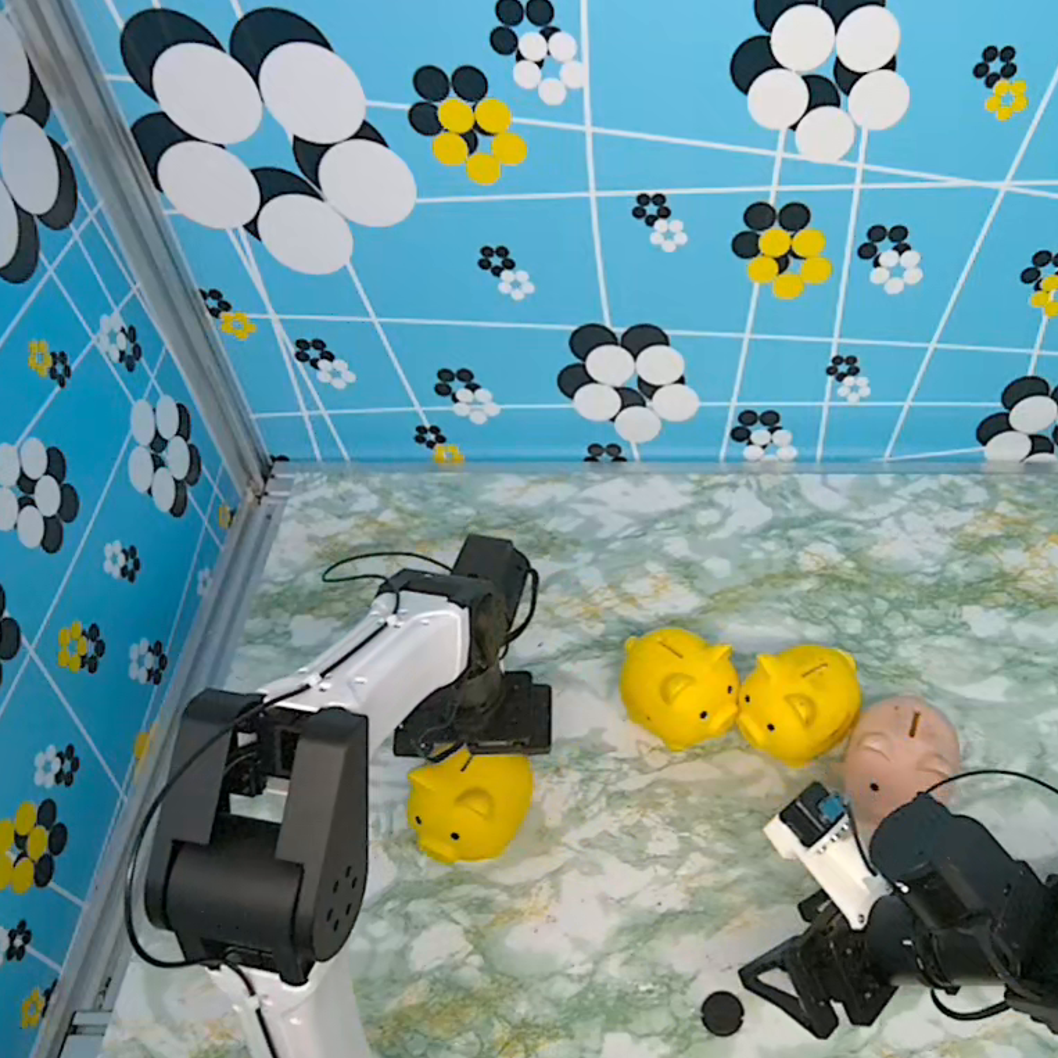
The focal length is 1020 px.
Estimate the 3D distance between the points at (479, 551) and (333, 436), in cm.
51.4
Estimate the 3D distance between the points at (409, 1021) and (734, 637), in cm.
47.7
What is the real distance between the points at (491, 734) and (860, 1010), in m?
0.37
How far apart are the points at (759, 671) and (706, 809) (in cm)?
14.2
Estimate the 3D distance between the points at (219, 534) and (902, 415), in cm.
82.4
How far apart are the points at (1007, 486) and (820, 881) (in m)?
0.68
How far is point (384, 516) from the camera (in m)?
1.20
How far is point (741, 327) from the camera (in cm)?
112.5
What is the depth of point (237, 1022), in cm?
56.1
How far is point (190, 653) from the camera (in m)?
1.12
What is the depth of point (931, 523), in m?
1.18
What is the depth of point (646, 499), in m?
1.20
